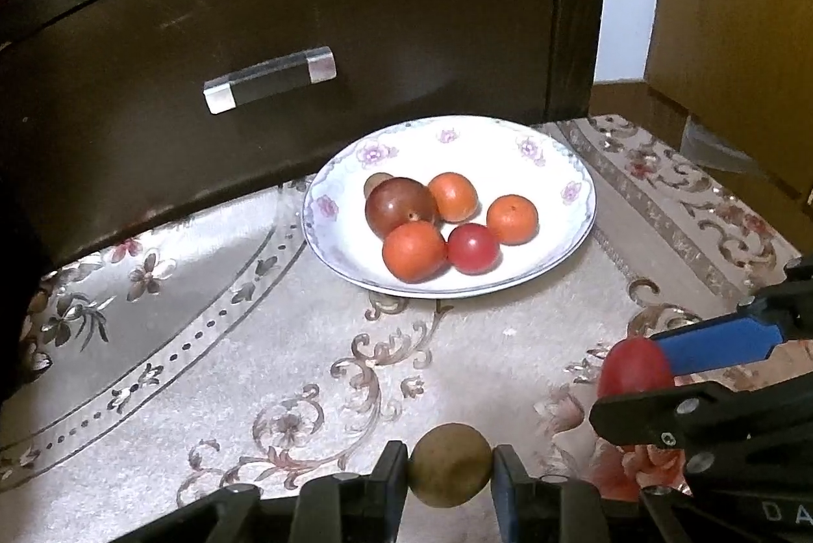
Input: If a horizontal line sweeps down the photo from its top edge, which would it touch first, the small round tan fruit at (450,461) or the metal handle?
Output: the metal handle
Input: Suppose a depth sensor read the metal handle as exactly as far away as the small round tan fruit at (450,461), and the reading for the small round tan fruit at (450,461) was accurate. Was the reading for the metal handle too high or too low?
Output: too low
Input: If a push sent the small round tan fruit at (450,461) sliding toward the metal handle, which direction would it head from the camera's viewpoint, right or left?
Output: left
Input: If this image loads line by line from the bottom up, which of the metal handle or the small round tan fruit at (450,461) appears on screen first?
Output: the small round tan fruit
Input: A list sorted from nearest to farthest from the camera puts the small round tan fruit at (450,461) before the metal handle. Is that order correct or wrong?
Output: correct
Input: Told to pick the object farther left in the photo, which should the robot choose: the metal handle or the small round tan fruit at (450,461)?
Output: the metal handle
